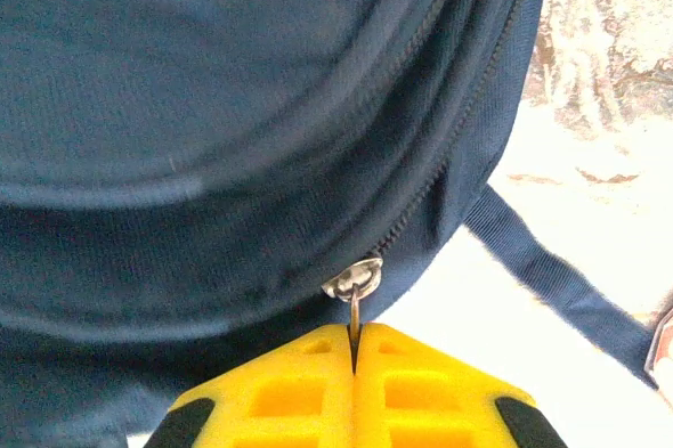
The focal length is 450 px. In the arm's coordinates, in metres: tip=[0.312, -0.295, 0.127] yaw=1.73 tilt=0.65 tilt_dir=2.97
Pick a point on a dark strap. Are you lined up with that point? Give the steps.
Dark strap: pixel (561, 286)
Where the gripper would land, going straight down: (294, 302)
Offset right in the image ≈ 0.134 m
Offset up in the image ≈ 0.005 m
Image right, in the arm's axes = (cos(yaw), sin(yaw)) = (cos(1.73), sin(1.73)) = (-0.159, 0.987)
Image up, in the arm's axes = (-sin(yaw), cos(yaw)) = (-0.987, -0.159)
Move = offset right × image right + offset up × image up = 0.134 × (-0.159, 0.987) + 0.005 × (-0.987, -0.159) = (-0.026, 0.131) m
New position = tip + move = (0.312, -0.295) + (-0.026, 0.131) = (0.286, -0.164) m
Length of the move = √((-0.026)² + 0.131²) = 0.134 m
Lined up (within 0.02 m)? 0.134 ≥ 0.02, so no
